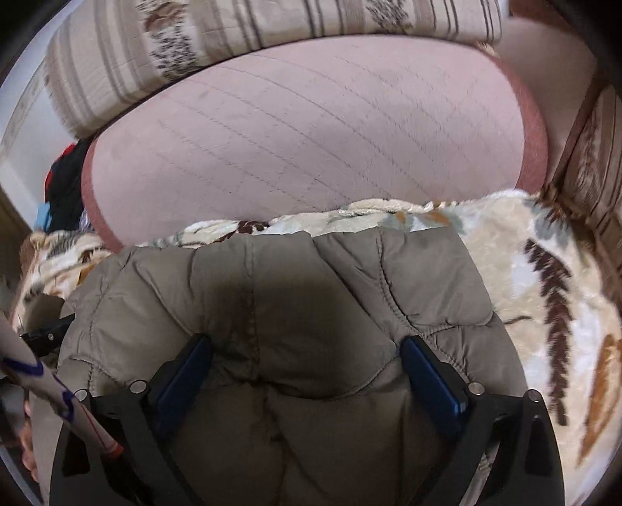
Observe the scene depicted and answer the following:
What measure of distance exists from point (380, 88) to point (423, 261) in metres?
0.190

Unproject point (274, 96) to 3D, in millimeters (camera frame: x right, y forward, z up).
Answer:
(-33, 196, 175)

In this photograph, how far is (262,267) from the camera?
0.129m

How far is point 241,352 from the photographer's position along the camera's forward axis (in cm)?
11.5

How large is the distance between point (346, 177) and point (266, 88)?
131 millimetres

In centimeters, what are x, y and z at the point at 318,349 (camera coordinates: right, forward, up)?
(0.5, 10.8, -3.8)

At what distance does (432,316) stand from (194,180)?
27.0 cm

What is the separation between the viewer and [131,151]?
0.731 ft

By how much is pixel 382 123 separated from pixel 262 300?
0.671ft

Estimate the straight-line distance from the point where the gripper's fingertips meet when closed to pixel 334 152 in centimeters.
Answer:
18.4

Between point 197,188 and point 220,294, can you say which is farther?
point 197,188

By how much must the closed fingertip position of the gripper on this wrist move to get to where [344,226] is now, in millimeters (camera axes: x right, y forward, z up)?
(39, 121, 82)

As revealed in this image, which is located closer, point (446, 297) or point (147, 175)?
point (446, 297)

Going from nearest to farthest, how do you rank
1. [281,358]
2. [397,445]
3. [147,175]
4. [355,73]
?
[397,445] < [281,358] < [355,73] < [147,175]

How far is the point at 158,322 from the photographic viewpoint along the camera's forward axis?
0.119 metres

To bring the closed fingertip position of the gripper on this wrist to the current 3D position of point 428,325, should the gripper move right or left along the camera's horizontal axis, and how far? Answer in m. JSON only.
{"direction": "right", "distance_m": 0.063}

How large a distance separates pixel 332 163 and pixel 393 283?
0.165 meters

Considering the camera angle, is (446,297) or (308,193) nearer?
(446,297)

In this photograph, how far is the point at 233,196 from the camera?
26.1 centimetres

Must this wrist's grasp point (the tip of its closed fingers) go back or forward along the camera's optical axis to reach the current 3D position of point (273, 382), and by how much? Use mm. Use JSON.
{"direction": "back", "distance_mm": 21}

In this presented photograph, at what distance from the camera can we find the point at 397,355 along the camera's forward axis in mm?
109

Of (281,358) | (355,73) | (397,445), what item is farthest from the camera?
(355,73)

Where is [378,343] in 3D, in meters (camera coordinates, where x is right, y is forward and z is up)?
(0.035, 0.108, -0.036)

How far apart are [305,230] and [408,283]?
16.1 cm

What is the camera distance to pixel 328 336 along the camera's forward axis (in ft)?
0.362

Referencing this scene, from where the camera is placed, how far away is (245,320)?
0.393 ft

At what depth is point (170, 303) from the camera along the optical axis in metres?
0.125
